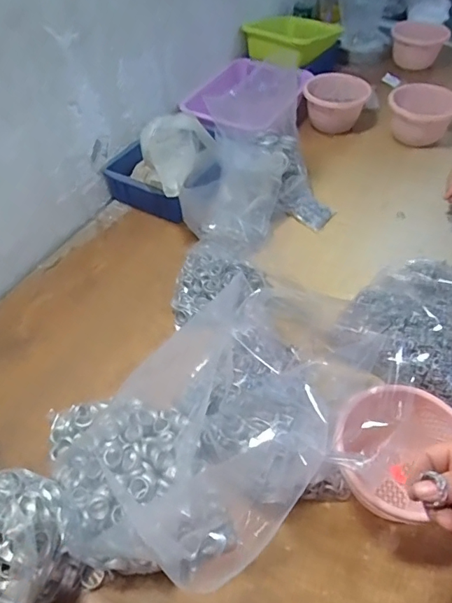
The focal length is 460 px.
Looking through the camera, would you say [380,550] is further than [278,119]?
No

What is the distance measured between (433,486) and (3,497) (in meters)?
0.369

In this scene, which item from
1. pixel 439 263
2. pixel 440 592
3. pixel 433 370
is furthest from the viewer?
pixel 439 263

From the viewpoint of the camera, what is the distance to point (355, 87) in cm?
101.8

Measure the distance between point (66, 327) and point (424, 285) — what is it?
0.557 metres

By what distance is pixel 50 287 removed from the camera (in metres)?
0.766

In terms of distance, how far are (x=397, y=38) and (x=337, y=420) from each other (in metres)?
1.025

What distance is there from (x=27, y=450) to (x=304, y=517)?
356 mm

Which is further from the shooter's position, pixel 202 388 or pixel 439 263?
pixel 439 263

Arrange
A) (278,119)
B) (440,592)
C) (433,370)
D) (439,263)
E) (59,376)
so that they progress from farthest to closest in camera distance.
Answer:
(278,119), (439,263), (59,376), (433,370), (440,592)

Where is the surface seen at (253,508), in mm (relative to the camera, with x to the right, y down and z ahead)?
(30, 228, 509)

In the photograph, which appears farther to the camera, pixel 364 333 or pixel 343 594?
pixel 364 333

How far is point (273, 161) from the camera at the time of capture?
0.818 meters

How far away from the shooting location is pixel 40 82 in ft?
2.315

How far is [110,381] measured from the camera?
26.10 inches

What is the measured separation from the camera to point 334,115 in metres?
1.004

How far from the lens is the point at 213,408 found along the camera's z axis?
574 mm

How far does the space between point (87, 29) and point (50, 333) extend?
0.508 m

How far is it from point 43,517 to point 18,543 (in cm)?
4.0

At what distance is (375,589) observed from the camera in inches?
19.11

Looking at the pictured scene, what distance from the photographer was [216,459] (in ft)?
1.785

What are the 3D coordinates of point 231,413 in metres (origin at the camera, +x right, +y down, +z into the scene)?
(0.006, 0.139, 0.570)

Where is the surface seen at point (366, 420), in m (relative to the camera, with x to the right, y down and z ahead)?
(0.141, 0.119, 0.466)
